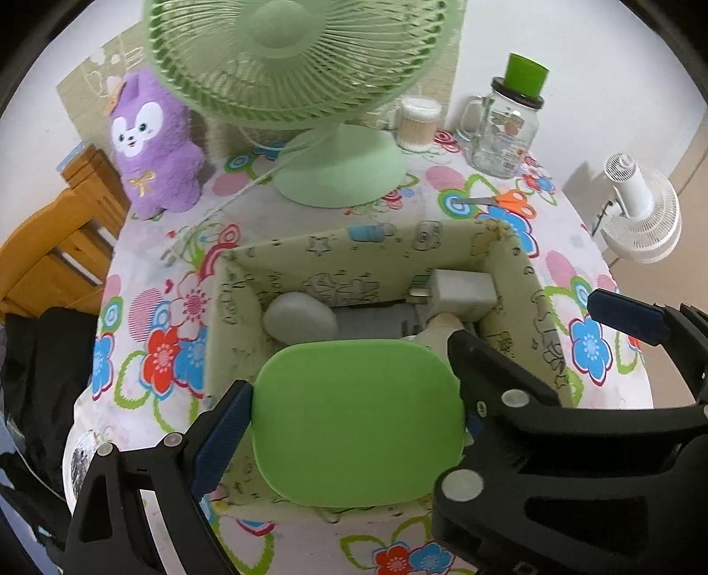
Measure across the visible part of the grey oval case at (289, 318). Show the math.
Physical size ≈ 5.1 cm
Endpoints: (263, 322), (333, 313)
Apparent size = √((333 − 263)² + (322 − 313)²) = 71 px
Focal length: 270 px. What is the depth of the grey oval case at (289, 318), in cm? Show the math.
Distance from the camera = focal length × physical size / apparent size = 270 × 5.1 / 71 = 19.4 cm
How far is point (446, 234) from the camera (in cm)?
15.9
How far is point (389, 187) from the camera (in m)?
0.30
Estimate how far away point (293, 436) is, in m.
0.10
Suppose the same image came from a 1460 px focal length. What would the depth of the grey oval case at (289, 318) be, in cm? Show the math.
Distance from the camera = focal length × physical size / apparent size = 1460 × 5.1 / 71 = 104.9 cm
